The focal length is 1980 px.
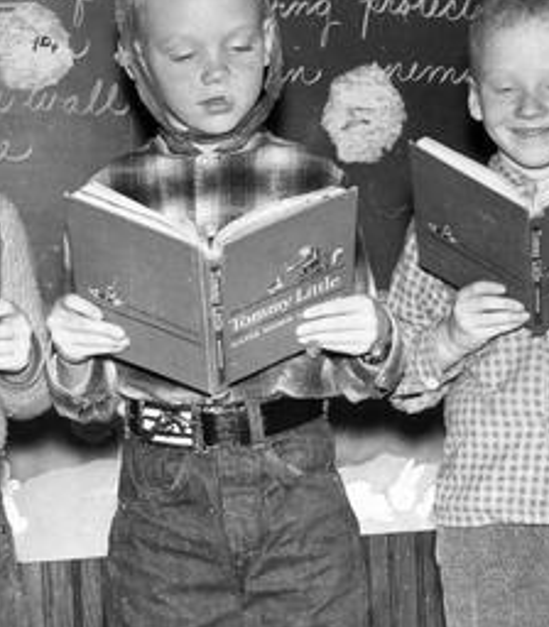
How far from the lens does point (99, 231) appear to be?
2.05 meters

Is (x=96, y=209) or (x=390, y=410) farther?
(x=390, y=410)

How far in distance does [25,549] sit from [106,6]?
0.84 m

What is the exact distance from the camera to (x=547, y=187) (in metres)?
2.15

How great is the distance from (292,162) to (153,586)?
0.50m

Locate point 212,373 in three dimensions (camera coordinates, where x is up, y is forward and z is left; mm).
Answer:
(-62, 2048, 65)

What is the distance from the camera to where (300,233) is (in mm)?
2049

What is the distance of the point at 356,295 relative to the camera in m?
2.16

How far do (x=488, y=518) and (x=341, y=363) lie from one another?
0.83ft

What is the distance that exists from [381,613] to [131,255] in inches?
51.5

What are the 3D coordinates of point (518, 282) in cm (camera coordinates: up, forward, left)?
(3, 216, -27)

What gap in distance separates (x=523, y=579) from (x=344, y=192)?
0.53 m

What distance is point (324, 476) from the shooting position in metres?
2.22

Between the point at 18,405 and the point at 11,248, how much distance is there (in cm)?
18

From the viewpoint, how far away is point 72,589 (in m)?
3.10

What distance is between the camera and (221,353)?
2.05m

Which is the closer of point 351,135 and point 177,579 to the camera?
point 177,579

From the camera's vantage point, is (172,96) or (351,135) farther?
(351,135)

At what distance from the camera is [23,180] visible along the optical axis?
2992 mm

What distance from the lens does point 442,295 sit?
2.37 metres

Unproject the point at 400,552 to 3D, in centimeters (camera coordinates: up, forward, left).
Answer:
(-39, 319, -20)
